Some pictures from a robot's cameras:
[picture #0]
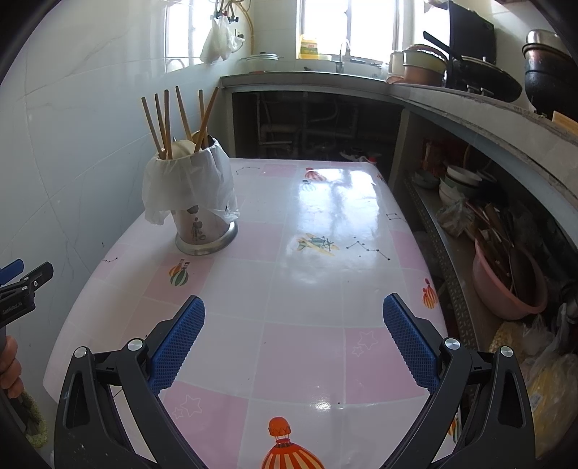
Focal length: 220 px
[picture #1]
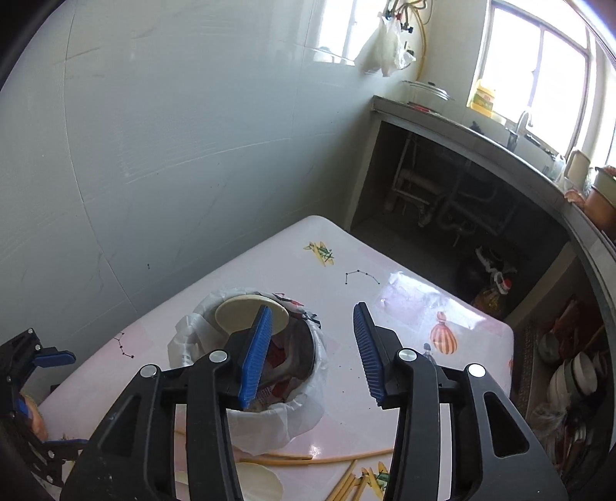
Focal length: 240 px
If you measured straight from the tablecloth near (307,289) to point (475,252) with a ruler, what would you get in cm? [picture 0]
56.4
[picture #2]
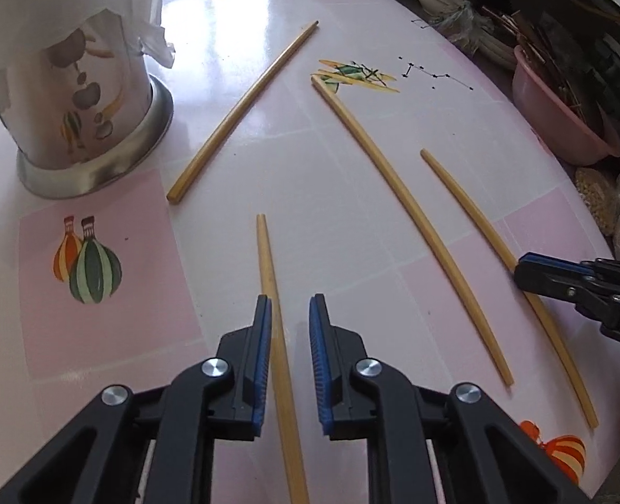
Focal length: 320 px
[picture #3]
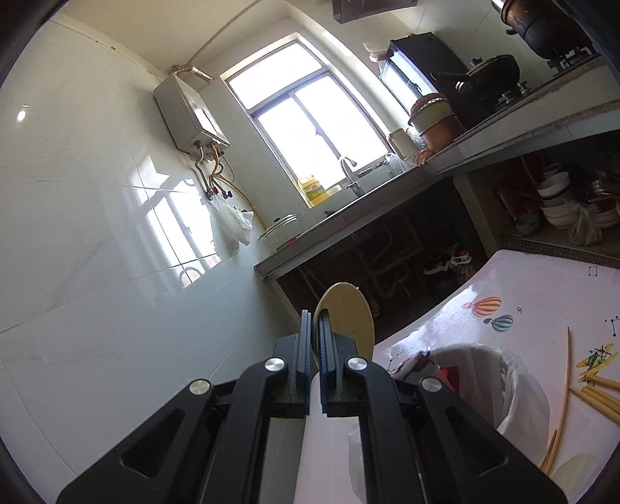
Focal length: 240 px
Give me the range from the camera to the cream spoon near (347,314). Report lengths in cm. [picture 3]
12.8
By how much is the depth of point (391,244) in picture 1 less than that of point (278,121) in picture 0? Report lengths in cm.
24.1
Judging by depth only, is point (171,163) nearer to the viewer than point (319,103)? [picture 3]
yep
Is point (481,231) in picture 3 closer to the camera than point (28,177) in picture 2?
nope
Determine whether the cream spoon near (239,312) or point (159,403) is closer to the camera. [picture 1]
point (159,403)
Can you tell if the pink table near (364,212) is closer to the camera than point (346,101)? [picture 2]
yep
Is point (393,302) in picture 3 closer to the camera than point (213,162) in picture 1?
nope
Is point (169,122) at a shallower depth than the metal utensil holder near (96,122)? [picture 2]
nope
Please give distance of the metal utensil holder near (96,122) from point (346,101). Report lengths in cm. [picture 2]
16.6
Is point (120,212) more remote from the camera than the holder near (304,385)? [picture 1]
yep
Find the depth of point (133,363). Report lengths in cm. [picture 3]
33.7
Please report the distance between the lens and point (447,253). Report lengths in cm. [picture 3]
116.3
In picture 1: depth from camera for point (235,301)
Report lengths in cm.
16.8
